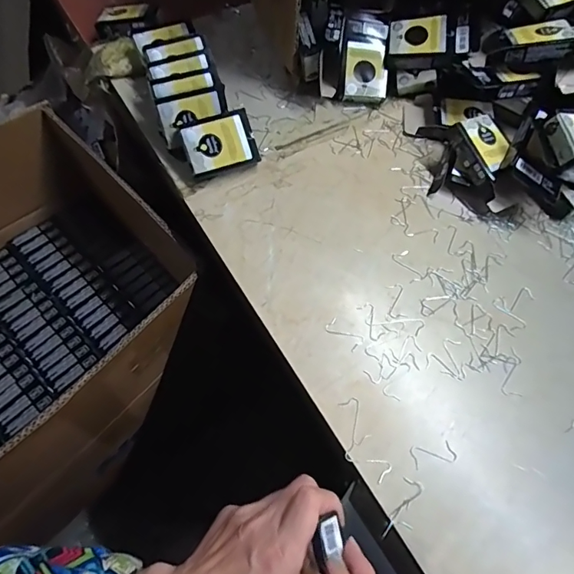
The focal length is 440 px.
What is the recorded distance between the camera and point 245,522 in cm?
29.0

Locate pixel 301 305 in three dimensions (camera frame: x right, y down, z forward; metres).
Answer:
(0.013, 0.017, 0.402)

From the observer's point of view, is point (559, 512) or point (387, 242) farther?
point (387, 242)

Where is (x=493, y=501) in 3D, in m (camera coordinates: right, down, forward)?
(0.156, 0.163, 0.333)

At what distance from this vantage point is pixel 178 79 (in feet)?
1.514

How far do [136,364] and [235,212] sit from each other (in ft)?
0.643

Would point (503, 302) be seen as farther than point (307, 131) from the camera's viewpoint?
No

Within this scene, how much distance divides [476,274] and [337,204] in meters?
0.154

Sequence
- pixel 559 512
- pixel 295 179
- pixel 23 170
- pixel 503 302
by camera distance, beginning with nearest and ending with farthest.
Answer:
pixel 559 512 → pixel 503 302 → pixel 295 179 → pixel 23 170

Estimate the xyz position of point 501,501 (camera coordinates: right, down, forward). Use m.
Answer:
(0.163, 0.163, 0.333)

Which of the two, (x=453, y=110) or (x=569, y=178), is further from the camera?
(x=453, y=110)

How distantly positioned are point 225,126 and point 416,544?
0.404 metres

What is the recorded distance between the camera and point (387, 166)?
19.16 inches

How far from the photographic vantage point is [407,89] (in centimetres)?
52.8

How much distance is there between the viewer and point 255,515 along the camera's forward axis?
0.293m

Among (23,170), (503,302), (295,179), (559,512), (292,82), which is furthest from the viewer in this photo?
(23,170)

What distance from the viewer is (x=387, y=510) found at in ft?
1.075

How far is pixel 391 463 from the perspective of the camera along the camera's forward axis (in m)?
0.343

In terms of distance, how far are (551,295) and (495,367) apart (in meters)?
0.102

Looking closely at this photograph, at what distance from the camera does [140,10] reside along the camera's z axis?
0.547m

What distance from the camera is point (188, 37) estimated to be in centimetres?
49.3

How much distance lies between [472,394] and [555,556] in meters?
0.124

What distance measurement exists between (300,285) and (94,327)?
1.140ft
